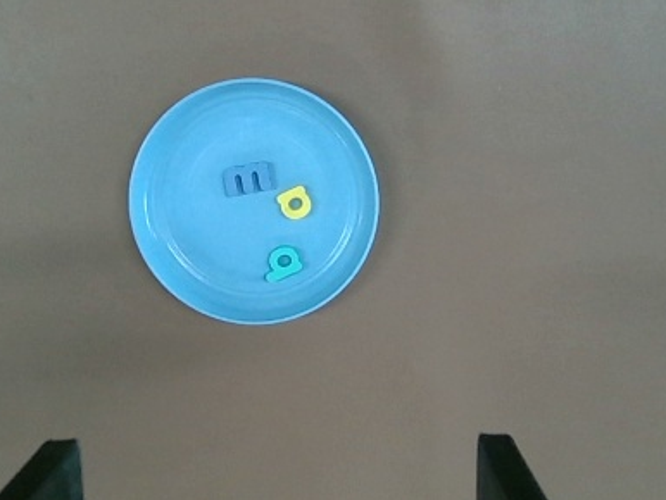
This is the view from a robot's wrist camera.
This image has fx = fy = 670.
Give the 3D distance separating point (590, 145) and point (345, 12).

22.9 centimetres.

Range to point (192, 137)?

53.2 centimetres.

Give me the depth of point (504, 145).

54.8 centimetres.

If I drew a straight line from point (504, 145) to point (192, 137), how long would it be?

25.5 centimetres.

So how far away from us is point (575, 356) in this picture?

59.0 centimetres.

What's the camera depth reading for point (12, 438)?

59.5 centimetres.

